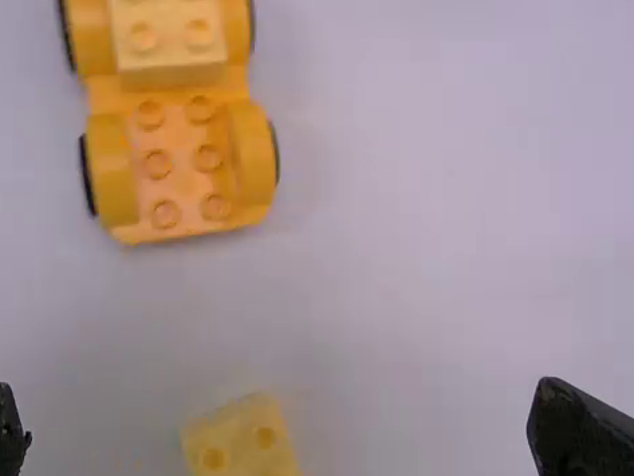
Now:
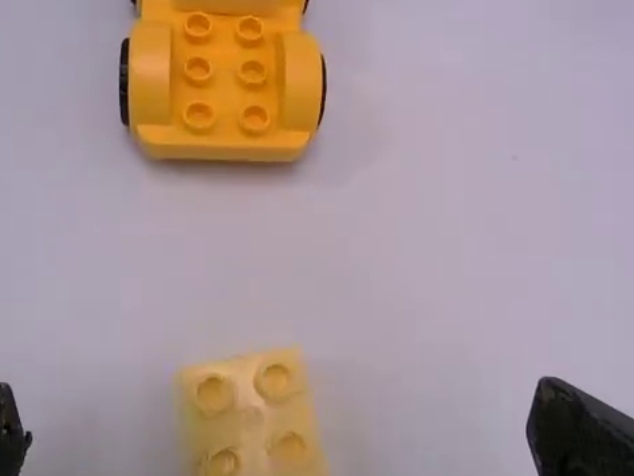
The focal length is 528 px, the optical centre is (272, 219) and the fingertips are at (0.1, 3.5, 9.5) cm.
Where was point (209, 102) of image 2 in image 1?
[171, 195]
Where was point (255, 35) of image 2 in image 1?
[205, 114]
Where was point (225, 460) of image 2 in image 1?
out of view
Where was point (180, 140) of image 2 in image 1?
[149, 236]
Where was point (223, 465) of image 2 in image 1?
out of view
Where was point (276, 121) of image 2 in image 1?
[236, 201]
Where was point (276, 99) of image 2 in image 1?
[234, 179]
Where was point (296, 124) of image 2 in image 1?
[256, 199]
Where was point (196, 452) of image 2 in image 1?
out of view
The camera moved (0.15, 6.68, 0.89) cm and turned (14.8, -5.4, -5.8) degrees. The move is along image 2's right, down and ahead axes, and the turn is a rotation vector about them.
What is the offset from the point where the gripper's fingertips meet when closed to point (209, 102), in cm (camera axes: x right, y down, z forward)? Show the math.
In image 1: (171, 195)
Lens distortion: small
With the camera's turn undone = (171, 195) rotated by (-14.8, 5.4, 5.8) degrees = (217, 325)
Parallax in y = 325 - 102 = 223 px
Pixels from centre = 325 - 219 = 106 px
Depth = (focal length × move down - pixels from centre × move ahead) / parallax = (528 × 6.68 - 106 × 0.89) / 223 = (3527.04 - 94.34) / 223 = 3432.7 / 223 = 15.4 cm
Right of the camera = (x - centre x) × depth / focal length = (209 - 272) × 15.4 / 528 = -1.8 cm
Down from the camera = (y - centre y) × depth / focal length = (102 - 219) × 15.4 / 528 = -3.4 cm
Offset = (right, down, depth) - fingertips = (-1.8, -3.4, 15.4) - (0.1, 3.5, 9.5) = (-1.9, -6.9, 5.9) cm
Would the fingertips close on that exact spot? no
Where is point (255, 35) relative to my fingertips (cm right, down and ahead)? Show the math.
In image 1: (205, 114)
Lens distortion: small
With the camera's turn undone = (205, 114) rotated by (-14.8, 5.4, 5.8) degrees = (260, 248)
Parallax in y = 248 - 35 = 213 px
Pixels from centre = 248 - 219 = 29 px
Depth = (focal length × move down - pixels from centre × move ahead) / parallax = (528 × 6.68 - 29 × 0.89) / 213 = (3527.04 - 25.81) / 213 = 3501.23 / 213 = 16.4 cm
Right of the camera = (x - centre x) × depth / focal length = (255 - 272) × 16.4 / 528 = -0.5 cm
Down from the camera = (y - centre y) × depth / focal length = (35 - 219) × 16.4 / 528 = -5.7 cm
Offset = (right, down, depth) - fingertips = (-0.5, -5.7, 16.4) - (0.1, 3.5, 9.5) = (-0.6, -9.2, 6.9) cm
Would the fingertips close on that exact spot? no
